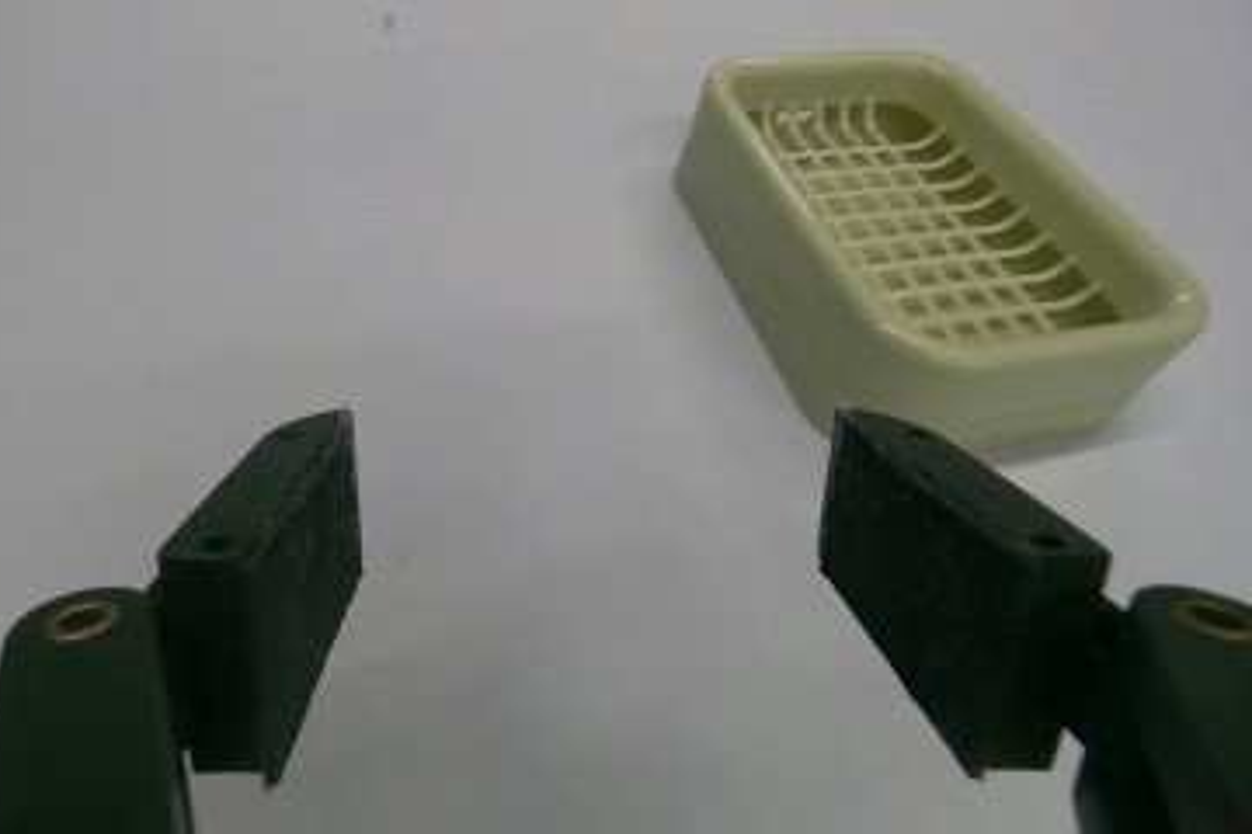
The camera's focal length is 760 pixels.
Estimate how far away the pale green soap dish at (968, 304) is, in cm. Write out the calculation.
True span ~ 13.1 cm
Edge pixels: (710, 80), (1092, 430)
Span in the image = sqrt((1092 - 710)**2 + (430 - 80)**2) = 518 px
Depth = focal length * true span / span in the image = 760 * 13.1 / 518 = 19.2 cm
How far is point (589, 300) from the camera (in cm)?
20.0
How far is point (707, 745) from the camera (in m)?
0.134
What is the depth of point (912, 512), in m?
0.084
